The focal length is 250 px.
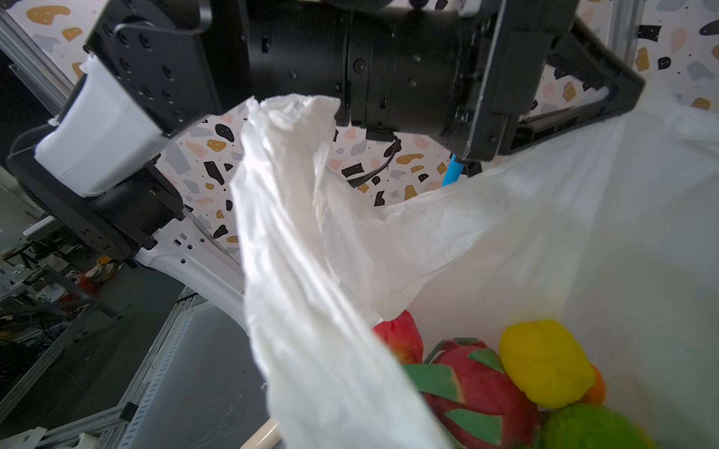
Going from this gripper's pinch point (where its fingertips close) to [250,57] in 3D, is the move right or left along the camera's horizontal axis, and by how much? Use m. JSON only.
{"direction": "left", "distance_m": 0.049}

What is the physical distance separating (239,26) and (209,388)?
0.63 meters

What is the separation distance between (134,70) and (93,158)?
127 millimetres

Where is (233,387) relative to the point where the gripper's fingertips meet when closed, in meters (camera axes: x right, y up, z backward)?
(-0.242, -0.260, -0.412)

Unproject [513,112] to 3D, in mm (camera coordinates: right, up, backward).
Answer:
(65, 42, -102)

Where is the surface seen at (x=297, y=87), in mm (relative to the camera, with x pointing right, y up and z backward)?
(-28, 64, -126)

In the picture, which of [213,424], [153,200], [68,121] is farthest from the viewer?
[213,424]

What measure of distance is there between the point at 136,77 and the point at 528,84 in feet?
0.62

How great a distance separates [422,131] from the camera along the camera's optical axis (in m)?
0.14

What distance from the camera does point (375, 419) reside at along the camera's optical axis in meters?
0.07

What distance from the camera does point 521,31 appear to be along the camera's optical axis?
0.09 meters

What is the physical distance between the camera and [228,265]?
35.3 cm

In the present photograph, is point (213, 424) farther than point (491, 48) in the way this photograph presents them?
Yes

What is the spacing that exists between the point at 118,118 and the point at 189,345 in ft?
2.18

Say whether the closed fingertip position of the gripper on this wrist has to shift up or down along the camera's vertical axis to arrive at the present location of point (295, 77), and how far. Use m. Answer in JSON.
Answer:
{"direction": "up", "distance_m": 0.118}

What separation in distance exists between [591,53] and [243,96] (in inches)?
7.20

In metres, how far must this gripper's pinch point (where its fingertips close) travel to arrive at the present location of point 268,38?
0.14

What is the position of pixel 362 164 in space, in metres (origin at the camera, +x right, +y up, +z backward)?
(0.022, 0.135, -0.622)

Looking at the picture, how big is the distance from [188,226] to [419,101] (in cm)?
32.7

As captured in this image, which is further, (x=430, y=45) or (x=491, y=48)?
(x=430, y=45)

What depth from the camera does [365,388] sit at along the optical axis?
71mm

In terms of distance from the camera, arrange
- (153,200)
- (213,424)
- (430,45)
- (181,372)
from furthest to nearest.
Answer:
(181,372) → (213,424) → (153,200) → (430,45)

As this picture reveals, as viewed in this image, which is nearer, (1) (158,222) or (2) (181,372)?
(1) (158,222)

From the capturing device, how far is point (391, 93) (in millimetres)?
123

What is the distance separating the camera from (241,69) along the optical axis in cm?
14.1

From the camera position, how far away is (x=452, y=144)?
130 mm

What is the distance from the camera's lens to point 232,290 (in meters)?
0.35
